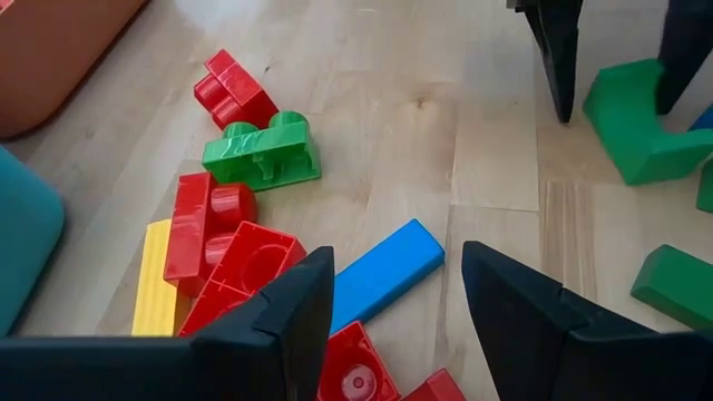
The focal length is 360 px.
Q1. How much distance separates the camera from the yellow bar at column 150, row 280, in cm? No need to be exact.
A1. roughly 20 centimetres

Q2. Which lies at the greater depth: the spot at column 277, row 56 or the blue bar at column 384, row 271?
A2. the spot at column 277, row 56

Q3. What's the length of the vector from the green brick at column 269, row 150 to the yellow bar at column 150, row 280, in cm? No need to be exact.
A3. roughly 10 centimetres

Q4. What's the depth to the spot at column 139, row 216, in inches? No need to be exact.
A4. roughly 9 inches

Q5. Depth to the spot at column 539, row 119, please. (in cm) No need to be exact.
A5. roughly 22 centimetres

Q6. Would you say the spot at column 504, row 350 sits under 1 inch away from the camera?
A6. no

